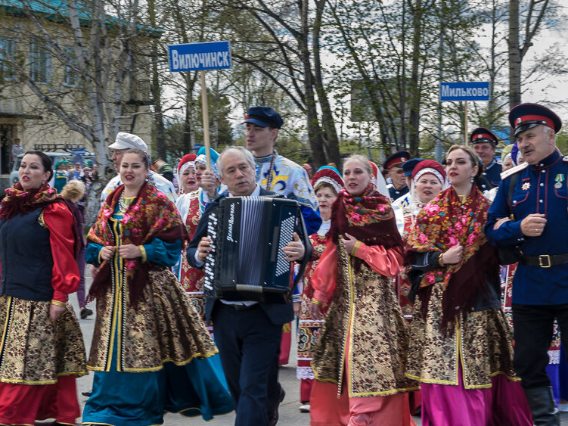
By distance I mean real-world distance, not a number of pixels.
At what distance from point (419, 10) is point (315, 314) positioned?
1312 centimetres

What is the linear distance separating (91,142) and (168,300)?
14.4 metres

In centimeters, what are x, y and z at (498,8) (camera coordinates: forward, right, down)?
(2177, 471, -448)

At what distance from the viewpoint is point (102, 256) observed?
6.66m

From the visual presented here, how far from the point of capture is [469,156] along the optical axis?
6.21 m

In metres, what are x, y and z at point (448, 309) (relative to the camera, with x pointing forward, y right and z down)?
(6.06, 1.01, 0.60)

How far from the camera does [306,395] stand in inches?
300

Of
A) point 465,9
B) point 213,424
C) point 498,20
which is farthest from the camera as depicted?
point 498,20

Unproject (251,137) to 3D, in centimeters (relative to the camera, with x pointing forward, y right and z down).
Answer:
(737, -25, -57)

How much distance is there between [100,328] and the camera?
22.0 ft

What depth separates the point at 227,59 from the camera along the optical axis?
30.2 feet

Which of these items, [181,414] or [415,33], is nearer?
[181,414]

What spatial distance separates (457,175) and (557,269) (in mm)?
890

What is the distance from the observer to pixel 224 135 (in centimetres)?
4199

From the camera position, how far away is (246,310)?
18.1ft

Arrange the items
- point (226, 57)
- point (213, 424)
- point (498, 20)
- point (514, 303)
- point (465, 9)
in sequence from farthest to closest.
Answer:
1. point (498, 20)
2. point (465, 9)
3. point (226, 57)
4. point (213, 424)
5. point (514, 303)

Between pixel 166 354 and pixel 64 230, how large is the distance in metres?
1.13

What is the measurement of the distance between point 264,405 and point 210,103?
28.9 m

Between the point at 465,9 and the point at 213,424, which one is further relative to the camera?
the point at 465,9

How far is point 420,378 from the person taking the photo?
606 centimetres

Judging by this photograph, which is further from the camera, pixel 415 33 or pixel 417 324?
pixel 415 33

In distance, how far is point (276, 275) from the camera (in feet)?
17.9

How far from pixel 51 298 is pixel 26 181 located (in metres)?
0.84
